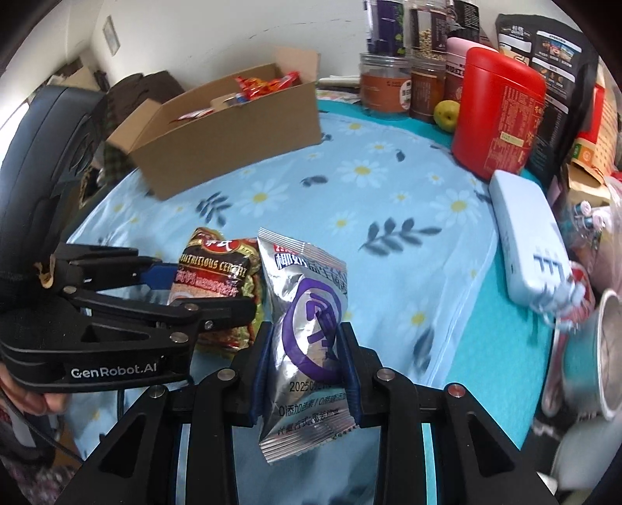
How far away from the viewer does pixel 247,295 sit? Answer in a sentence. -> From where the picture was taken, pixel 247,295 is about 14 centimetres away.
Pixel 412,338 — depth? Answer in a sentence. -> Judging by eye, pixel 412,338 is 12 centimetres from the camera.
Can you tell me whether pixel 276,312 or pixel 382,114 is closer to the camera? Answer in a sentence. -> When pixel 276,312 and pixel 382,114 are compared by distance to the camera, the closer is pixel 276,312.
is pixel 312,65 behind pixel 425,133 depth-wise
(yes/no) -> No
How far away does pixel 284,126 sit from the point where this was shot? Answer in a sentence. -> From the lens, pixel 284,126 is about 24 centimetres away.
